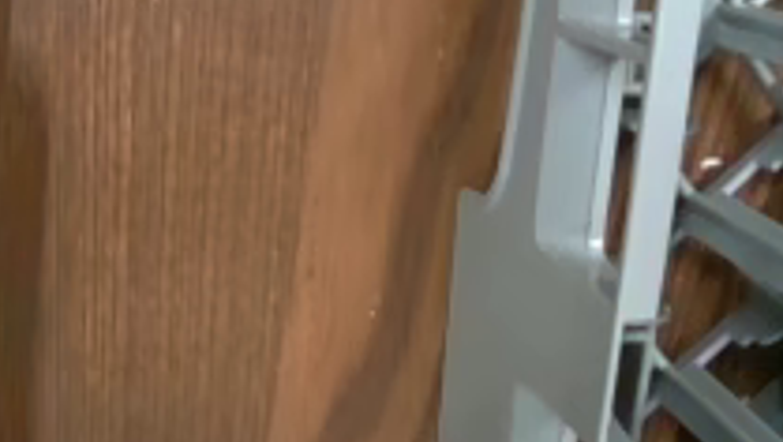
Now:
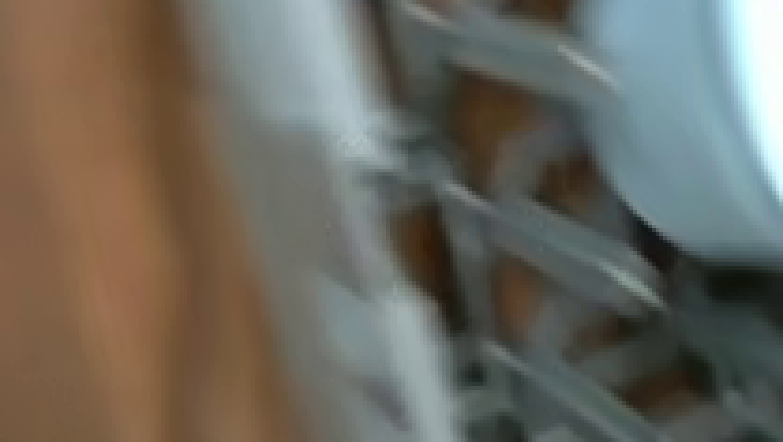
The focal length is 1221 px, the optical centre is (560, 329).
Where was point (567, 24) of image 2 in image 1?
out of view
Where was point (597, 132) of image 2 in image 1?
out of view
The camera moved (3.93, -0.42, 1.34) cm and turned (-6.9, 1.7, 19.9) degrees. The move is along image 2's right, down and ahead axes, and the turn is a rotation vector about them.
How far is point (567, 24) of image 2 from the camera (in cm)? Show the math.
Same point in image 1: out of view, so can't triangulate
Estimated depth ≈ 33.7 cm
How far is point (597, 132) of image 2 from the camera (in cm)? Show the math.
Same point in image 1: out of view, so can't triangulate
Estimated depth ≈ 31.5 cm
